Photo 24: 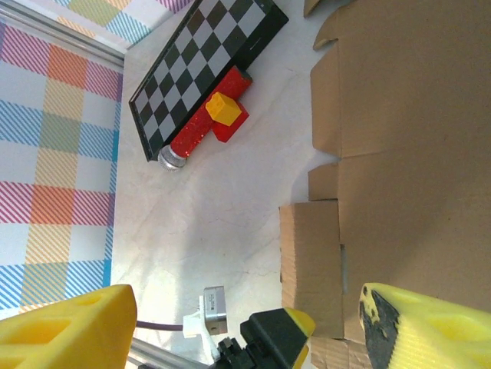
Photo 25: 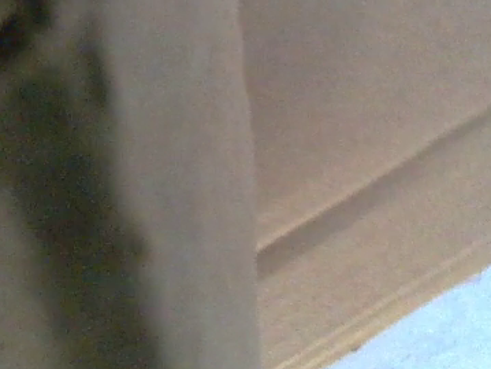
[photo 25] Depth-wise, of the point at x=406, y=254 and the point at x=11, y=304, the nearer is the point at x=11, y=304.
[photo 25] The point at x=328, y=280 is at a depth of 15.7 centimeters.
